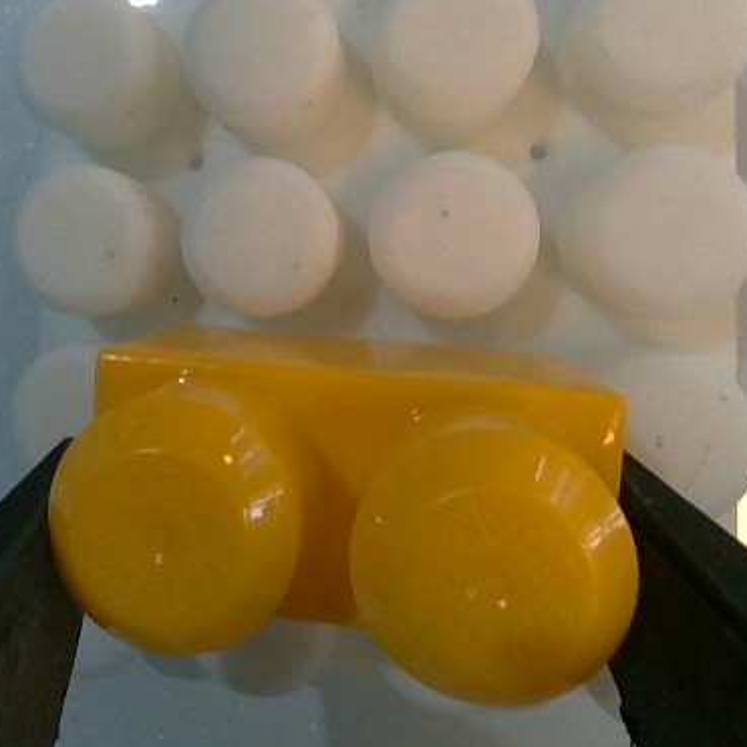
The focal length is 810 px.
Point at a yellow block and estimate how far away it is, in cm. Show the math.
Position in the image: (413, 494)
Edge pixels: (56, 488), (629, 538)
Size in pixels = sqrt((629 - 56)^2 + (538 - 488)^2) = 575 px
True size ≈ 5.5 cm
Depth = focal length * true size / size in pixels = 810 * 5.5 / 575 = 7.7 cm
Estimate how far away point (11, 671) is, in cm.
7.2
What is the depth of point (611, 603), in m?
0.07
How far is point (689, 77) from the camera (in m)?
0.12
